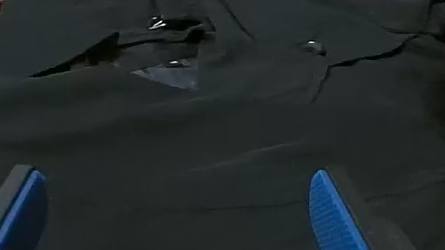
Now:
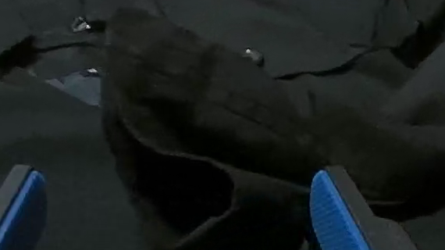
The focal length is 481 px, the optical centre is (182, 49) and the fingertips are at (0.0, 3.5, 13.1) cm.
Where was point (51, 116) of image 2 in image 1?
[140, 101]
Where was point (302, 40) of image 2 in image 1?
[359, 30]
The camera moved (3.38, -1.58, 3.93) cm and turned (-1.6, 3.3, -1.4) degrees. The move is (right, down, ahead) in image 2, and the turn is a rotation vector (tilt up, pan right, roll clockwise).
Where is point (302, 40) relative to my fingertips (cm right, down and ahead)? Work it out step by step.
In image 1: (359, 30)
Lens distortion: too large to triangulate
Depth ≈ 36.4 cm
Right of the camera ≈ 9.3 cm
Down from the camera ≈ -0.7 cm
From the fingertips = (right, down, depth) − fingertips = (9.3, -0.7, 36.4) − (0.0, 3.5, 13.1) = (9.3, -4.2, 23.3) cm
Between the fingers? no
